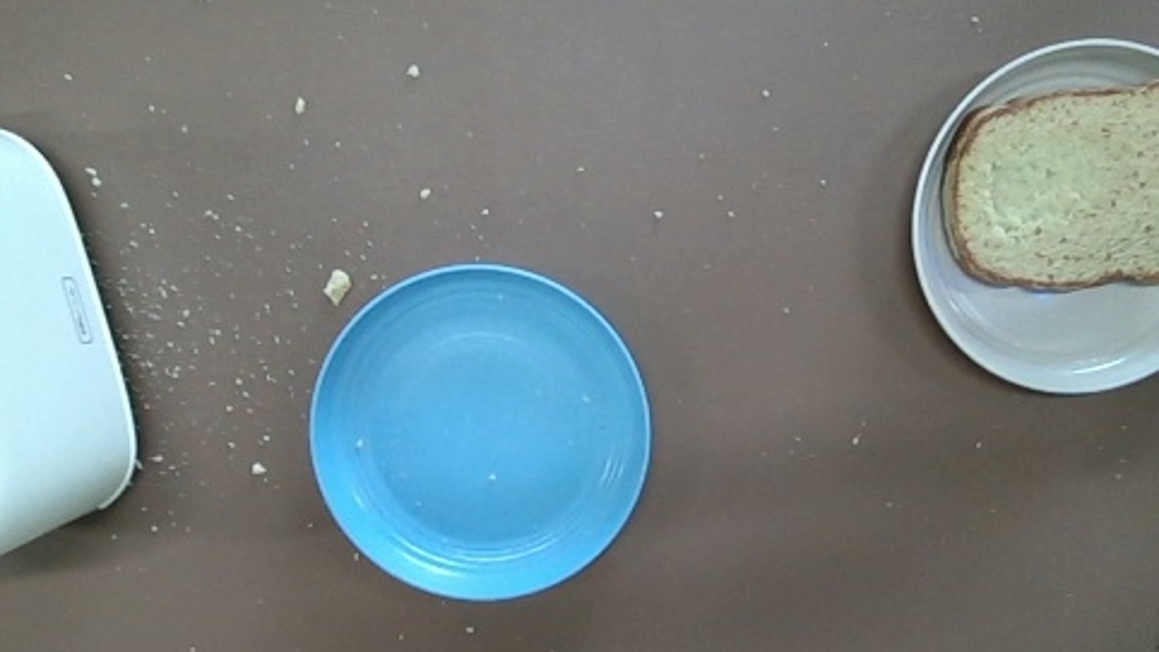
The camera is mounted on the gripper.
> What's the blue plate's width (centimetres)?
19.7 cm
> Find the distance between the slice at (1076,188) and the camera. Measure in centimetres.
51.8 cm
